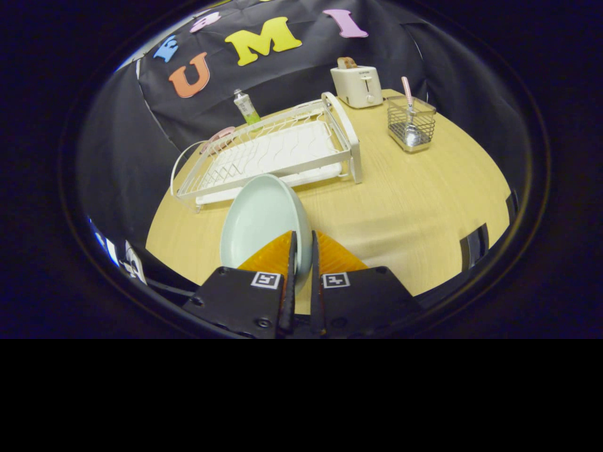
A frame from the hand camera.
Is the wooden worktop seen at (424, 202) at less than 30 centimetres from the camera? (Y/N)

Y

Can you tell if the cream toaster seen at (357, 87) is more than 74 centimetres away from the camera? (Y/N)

N

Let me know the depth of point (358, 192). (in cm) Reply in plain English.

Point (358, 192) appears at a camera distance of 23.5 centimetres.

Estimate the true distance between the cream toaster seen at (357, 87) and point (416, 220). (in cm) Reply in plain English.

The cream toaster seen at (357, 87) and point (416, 220) are 44.0 centimetres apart.

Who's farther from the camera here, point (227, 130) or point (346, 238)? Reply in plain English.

Of point (227, 130) and point (346, 238), the camera is farther from point (227, 130).

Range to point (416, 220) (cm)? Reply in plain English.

From the viewpoint of this photo, point (416, 220) is 16.2 centimetres away.

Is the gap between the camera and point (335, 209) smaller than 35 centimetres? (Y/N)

Y

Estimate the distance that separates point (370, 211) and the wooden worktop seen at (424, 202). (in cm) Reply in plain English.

The real-world distance between point (370, 211) and the wooden worktop seen at (424, 202) is approximately 9.3 centimetres.

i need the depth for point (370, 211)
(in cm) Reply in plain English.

The image puts point (370, 211) at a depth of 20.3 centimetres.

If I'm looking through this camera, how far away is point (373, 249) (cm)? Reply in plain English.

The z-distance from the camera to point (373, 249) is 15.6 centimetres.

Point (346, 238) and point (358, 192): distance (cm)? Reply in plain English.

The direct distance between point (346, 238) and point (358, 192) works out to 9.0 centimetres.

